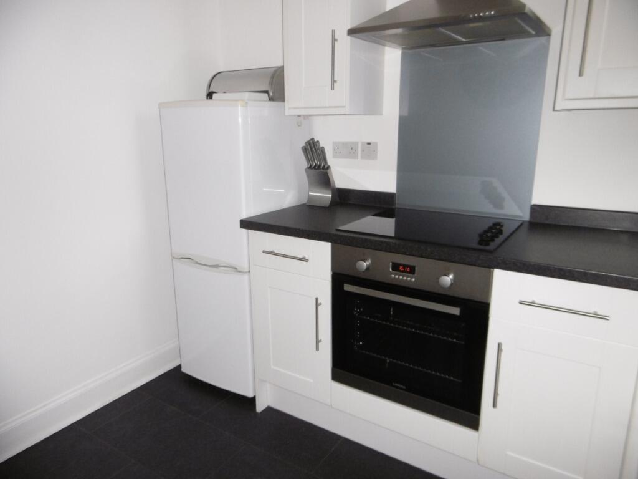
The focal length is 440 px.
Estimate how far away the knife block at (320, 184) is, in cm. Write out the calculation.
Edges: (321, 168), (321, 207)
True span ≈ 19.6 cm
Apparent span = 207 - 168 = 39 px
Distance from the camera = focal length * true span / apparent span = 440 * 19.6 / 39 = 221.1 cm
